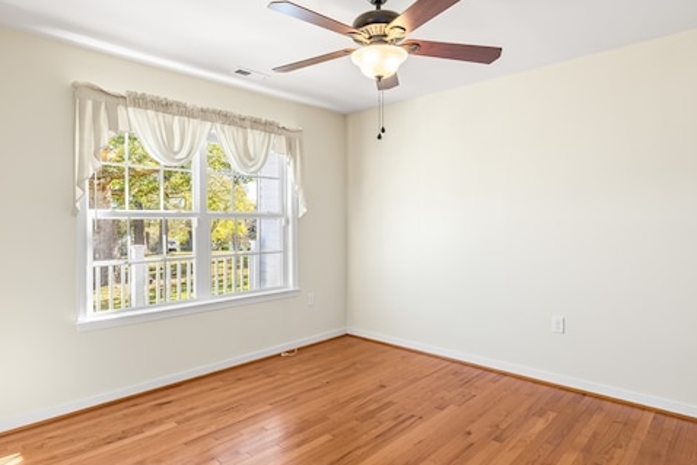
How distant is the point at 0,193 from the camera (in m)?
2.63

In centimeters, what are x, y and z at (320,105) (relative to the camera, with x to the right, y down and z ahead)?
(-30, -133, 453)

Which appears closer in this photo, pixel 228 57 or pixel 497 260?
pixel 228 57

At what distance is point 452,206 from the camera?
13.5 feet

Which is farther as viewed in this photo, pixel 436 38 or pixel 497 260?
pixel 497 260

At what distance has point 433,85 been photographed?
3911 mm

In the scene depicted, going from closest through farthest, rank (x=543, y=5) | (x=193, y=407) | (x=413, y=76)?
(x=543, y=5) < (x=193, y=407) < (x=413, y=76)

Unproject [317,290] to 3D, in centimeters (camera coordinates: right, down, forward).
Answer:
(-34, 62, 466)

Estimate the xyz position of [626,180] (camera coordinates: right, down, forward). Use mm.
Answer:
(1993, -380, 3171)

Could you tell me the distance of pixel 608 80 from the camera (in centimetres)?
321

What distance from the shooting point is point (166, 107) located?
332 centimetres

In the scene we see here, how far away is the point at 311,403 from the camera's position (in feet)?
10.2

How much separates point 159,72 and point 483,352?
3580 millimetres

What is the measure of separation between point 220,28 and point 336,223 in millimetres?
2547

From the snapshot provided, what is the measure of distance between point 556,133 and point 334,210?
91.4 inches

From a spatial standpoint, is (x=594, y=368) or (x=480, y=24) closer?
(x=480, y=24)

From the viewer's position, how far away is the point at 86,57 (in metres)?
2.97

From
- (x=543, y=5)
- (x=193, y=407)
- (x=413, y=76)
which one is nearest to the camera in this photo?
(x=543, y=5)

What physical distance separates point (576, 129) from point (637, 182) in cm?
59

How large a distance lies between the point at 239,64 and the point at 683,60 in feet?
10.1

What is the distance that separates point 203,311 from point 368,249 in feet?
6.21

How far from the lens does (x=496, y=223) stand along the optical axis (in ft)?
12.5

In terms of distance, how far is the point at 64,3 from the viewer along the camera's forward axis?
2378 millimetres
